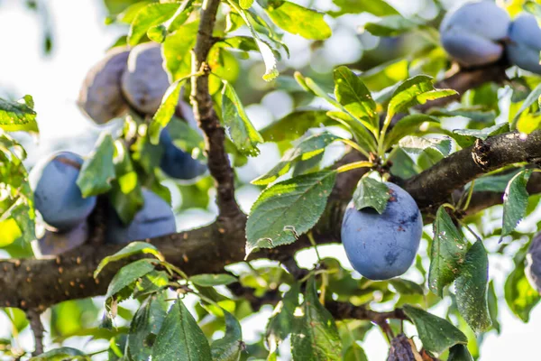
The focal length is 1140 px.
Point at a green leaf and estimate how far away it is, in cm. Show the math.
Pixel: (288, 210)
Endpoints: (246, 244), (335, 172)
Span in the image = √((335 - 246)² + (244 - 172)²) = 114 px
Actual span ≈ 5.2 cm
Distance = focal length × actual span / span in the image = 1140 × 5.2 / 114 = 52.0 cm
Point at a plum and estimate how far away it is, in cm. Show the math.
Pixel: (383, 236)
Endpoints: (358, 271), (411, 197)
Span in the image = √((411 - 358)² + (271 - 197)²) = 91 px
Actual span ≈ 4.1 cm
Distance = focal length × actual span / span in the image = 1140 × 4.1 / 91 = 51.4 cm
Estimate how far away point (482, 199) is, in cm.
61.3
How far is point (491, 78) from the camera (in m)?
0.752
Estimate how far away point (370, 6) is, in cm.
75.5
